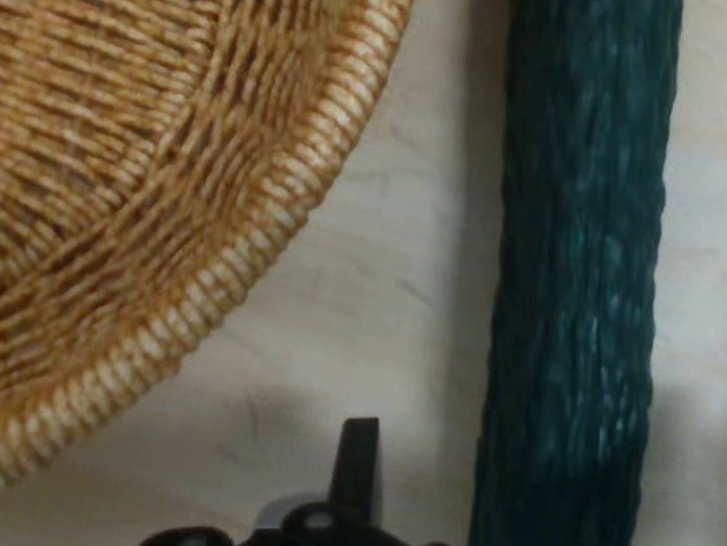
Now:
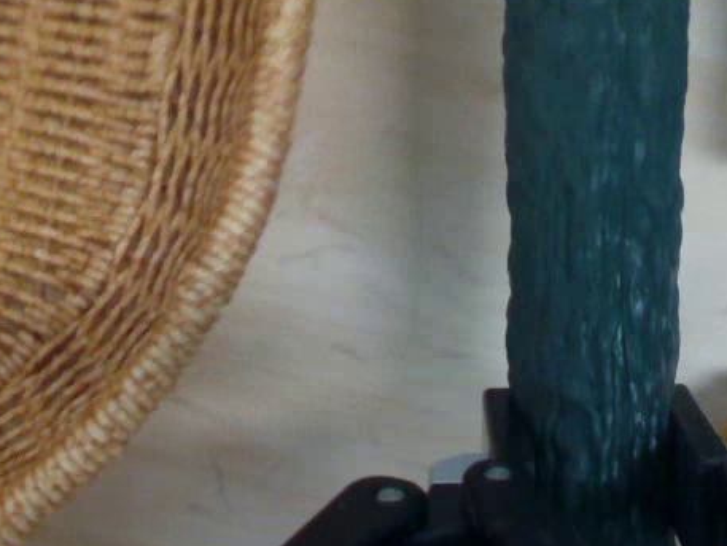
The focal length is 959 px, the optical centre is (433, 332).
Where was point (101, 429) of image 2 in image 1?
[155, 341]
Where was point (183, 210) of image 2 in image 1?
[243, 105]
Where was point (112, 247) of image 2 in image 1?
[154, 138]
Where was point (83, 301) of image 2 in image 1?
[115, 196]
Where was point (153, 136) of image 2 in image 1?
[214, 15]
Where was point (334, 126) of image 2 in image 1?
[422, 31]
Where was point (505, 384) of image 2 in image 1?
hidden
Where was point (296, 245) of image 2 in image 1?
[364, 163]
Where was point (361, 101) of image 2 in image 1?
[456, 5]
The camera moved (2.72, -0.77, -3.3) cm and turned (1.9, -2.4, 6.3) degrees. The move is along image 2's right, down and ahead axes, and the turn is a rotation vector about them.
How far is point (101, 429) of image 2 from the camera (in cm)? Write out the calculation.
Same point in image 1: (155, 341)
Lens distortion: small
Corrected for the turn = (155, 341) rotated by (-1.9, 2.4, -6.3) degrees = (202, 400)
Parallax in x = 202 - 101 = 101 px
Pixels from centre = 202 - 433 = -231 px
Depth = (focal length * move right - pixels from centre * move ahead) / parallax = (959 * 2.72 - (-231) * (-3.3)) / 101 = (2608.48 - 762.3) / 101 = 1846.18 / 101 = 18.3 cm
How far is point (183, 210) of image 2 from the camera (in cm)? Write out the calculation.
Same point in image 1: (243, 105)
Lens distortion: small
Corrected for the turn = (243, 105) rotated by (-1.9, 2.4, -6.3) degrees = (264, 160)
Parallax in x = 264 - 183 = 81 px
Pixels from centre = 264 - 433 = -169 px
Depth = (focal length * move right - pixels from centre * move ahead) / parallax = (959 * 2.72 - (-169) * (-3.3)) / 81 = (2608.48 - 557.7) / 81 = 2050.78 / 81 = 25.3 cm
